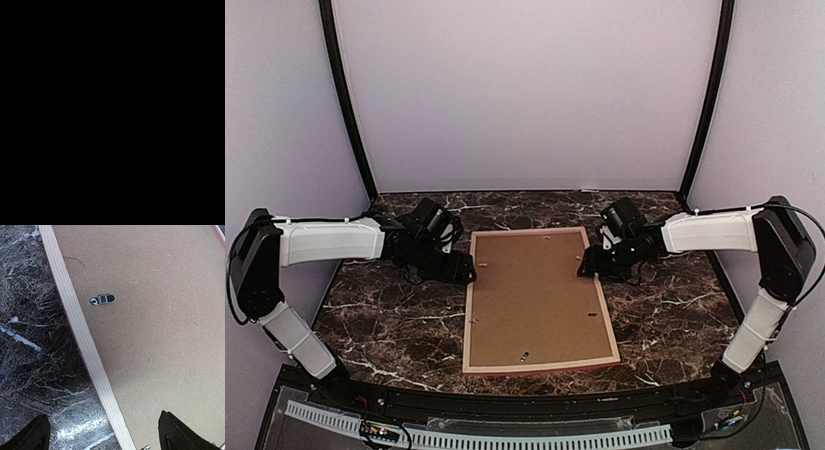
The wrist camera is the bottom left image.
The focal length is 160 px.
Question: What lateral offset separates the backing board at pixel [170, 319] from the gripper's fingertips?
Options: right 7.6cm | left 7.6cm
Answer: right 7.6cm

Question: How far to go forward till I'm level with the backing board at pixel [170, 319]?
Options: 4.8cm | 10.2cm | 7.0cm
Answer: 10.2cm

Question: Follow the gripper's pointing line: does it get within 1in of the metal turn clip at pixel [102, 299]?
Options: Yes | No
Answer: No

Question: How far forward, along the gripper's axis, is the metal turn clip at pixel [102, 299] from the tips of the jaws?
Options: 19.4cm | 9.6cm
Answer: 9.6cm

